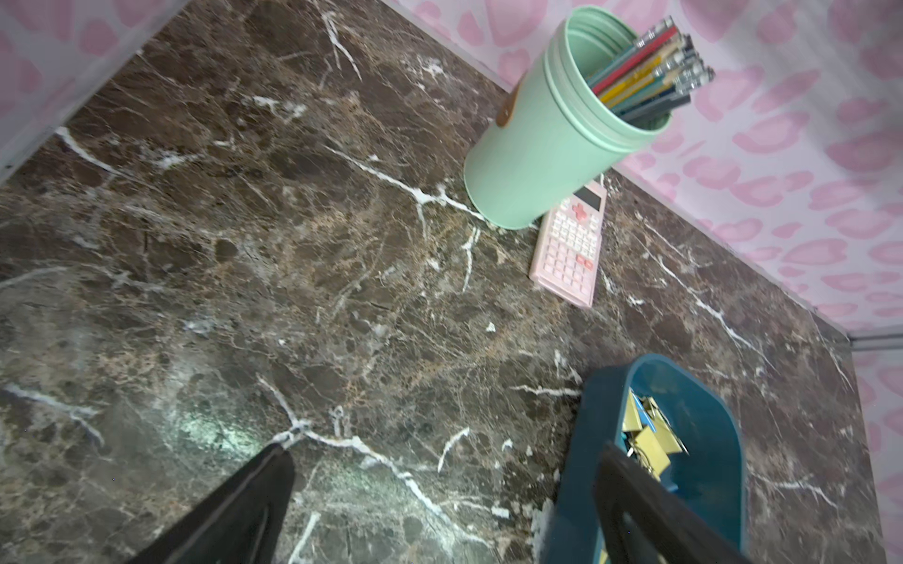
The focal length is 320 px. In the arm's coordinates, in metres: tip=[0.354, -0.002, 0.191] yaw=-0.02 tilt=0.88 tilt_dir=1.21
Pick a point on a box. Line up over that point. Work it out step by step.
Box: at (574, 464)
Where the gripper would land: (355, 424)
Gap right in the image ≈ 0.193 m
Gap up in the image ≈ -0.033 m
Image right, in the arm's axes = (cos(yaw), sin(yaw)) = (cos(-0.02), sin(-0.02)) = (1.000, -0.020)
Image up, in the arm's axes = (-sin(yaw), cos(yaw)) = (0.020, 1.000)
Move = gap right × image right + gap up × image up = 0.193 × (1.000, -0.020) + (-0.033) × (0.020, 1.000) = (0.192, -0.037) m
New position = tip + move = (0.354, -0.002) + (0.192, -0.037) = (0.546, -0.039) m
Distance to move = √(0.192² + (-0.037)²) = 0.196 m
Lined up before moving (within 0.02 m)? 0.196 ≥ 0.02, so no
